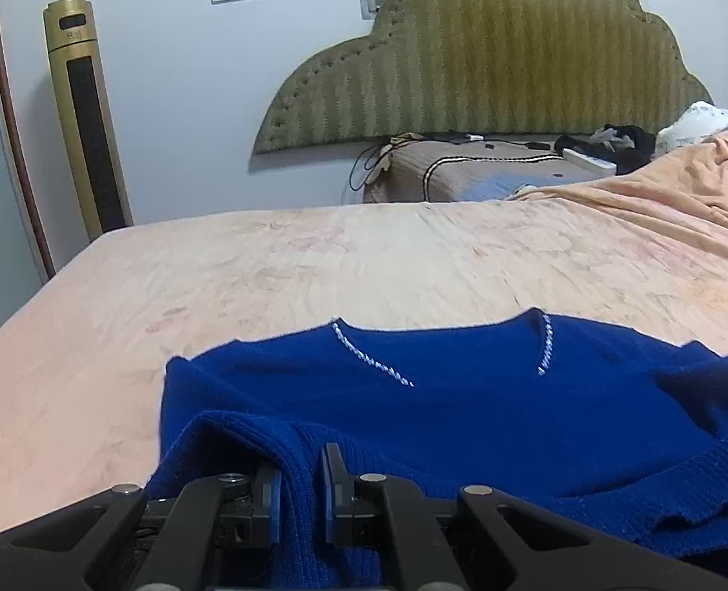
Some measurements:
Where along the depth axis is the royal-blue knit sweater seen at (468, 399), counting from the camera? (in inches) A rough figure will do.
About 13in.
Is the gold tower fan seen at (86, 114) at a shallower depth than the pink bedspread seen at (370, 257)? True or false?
False.
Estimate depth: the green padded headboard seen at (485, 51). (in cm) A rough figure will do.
About 141cm.
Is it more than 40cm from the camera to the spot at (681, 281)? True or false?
True.
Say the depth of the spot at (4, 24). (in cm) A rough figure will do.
About 99cm.
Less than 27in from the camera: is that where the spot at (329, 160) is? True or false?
False.
